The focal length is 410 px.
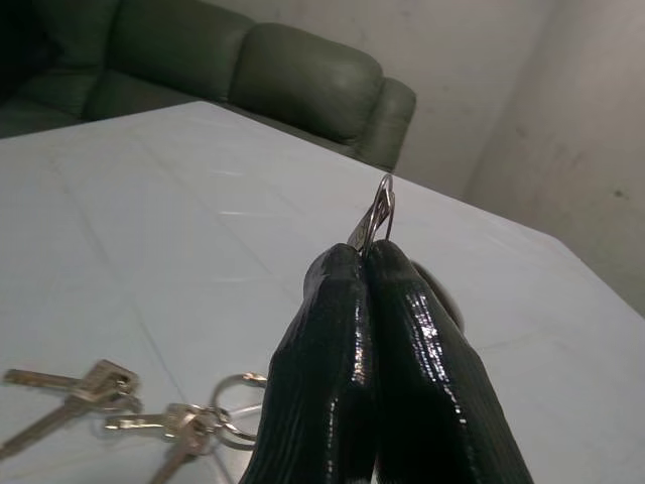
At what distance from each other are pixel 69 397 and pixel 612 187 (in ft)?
3.466

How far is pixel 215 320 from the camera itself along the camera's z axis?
24.1cm

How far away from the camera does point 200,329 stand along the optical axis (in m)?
0.230

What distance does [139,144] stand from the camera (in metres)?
0.468

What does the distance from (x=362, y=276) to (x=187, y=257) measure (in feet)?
0.772

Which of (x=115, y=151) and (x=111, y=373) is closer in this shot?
(x=111, y=373)

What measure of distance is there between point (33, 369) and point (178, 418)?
0.065 m

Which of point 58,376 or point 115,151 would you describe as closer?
point 58,376

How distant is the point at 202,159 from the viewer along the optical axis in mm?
494

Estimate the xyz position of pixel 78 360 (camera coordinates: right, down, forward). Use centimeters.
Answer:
(-10.9, 5.5, 18.4)

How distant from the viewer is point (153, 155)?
1.488 feet

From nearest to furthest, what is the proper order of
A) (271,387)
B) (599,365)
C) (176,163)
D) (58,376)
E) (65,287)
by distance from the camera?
(271,387) < (58,376) < (65,287) < (599,365) < (176,163)

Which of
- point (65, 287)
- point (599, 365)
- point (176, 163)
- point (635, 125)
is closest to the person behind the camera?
point (65, 287)

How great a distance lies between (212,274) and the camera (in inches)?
11.15

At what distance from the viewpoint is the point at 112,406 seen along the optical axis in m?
0.171

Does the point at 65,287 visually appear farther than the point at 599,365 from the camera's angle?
No

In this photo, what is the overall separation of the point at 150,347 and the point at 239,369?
4.5 centimetres

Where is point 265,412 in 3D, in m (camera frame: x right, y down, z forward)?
(-0.008, 0.026, 0.061)

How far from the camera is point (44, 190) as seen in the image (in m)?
0.310

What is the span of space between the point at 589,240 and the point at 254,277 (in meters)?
0.890

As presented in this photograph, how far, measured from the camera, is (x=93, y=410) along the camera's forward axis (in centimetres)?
16.7

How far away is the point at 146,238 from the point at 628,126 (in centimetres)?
104.6

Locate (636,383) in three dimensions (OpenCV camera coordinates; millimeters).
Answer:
(274, 126, 354)
